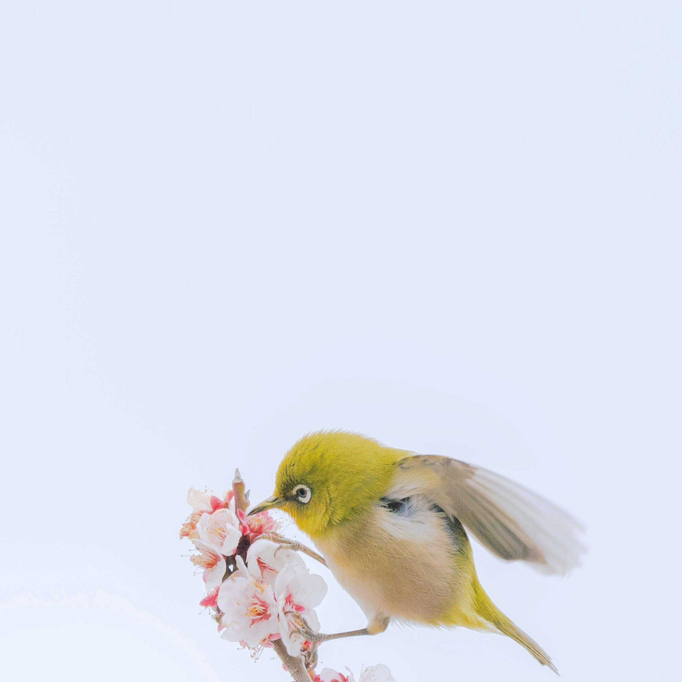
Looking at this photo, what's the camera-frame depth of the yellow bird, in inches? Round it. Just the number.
20
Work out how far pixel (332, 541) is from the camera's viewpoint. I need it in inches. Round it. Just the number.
20
